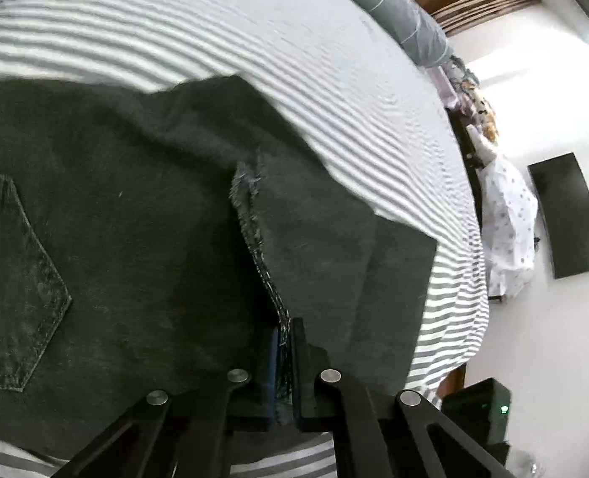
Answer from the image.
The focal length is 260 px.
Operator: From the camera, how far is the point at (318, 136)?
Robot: roughly 228mm
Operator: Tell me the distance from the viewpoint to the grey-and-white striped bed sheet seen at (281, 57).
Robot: roughly 227mm
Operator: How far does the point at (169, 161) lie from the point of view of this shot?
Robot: roughly 126mm
